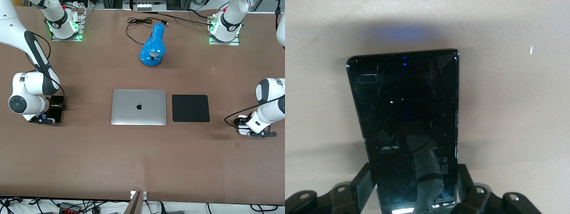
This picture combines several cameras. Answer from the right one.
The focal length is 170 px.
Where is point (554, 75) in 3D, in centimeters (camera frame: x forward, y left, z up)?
(13.2, -9.8, 2.4)

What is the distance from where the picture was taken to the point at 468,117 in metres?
0.14

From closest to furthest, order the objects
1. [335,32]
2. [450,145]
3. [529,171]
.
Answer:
[335,32] → [450,145] → [529,171]

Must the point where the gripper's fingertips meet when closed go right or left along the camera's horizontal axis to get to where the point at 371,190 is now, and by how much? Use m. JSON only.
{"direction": "left", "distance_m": 0.036}

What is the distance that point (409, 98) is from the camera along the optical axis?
11.3 centimetres

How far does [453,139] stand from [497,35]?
0.257ft

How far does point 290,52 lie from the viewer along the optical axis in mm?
112

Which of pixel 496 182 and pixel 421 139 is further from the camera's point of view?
pixel 496 182

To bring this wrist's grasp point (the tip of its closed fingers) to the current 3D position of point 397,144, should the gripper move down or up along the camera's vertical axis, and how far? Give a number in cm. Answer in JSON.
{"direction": "up", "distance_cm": 3.3}

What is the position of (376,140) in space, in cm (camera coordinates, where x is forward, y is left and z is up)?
(12.5, 3.8, -2.4)

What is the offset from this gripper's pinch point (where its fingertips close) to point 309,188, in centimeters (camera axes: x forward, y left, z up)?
(0.0, 10.3, -1.8)

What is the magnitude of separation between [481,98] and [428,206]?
0.10m

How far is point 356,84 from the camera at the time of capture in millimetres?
108

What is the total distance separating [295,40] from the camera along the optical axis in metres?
0.11

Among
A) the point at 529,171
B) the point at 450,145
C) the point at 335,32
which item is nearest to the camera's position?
the point at 335,32

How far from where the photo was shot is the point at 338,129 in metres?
0.14

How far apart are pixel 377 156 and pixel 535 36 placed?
0.467 ft

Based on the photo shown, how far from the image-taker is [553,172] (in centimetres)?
17.7

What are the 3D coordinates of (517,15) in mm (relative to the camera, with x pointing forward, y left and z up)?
(112, -58, 61)

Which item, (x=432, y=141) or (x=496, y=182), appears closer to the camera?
(x=432, y=141)

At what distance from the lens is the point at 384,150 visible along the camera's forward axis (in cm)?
12.8

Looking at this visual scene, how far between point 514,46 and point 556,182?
0.524 feet

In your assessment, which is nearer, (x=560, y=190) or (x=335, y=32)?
(x=335, y=32)

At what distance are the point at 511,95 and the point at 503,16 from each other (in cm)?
5.9

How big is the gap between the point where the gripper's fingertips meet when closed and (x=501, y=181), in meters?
0.09

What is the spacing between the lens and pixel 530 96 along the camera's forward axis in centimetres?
13.8

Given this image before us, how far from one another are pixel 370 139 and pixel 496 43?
0.11 meters
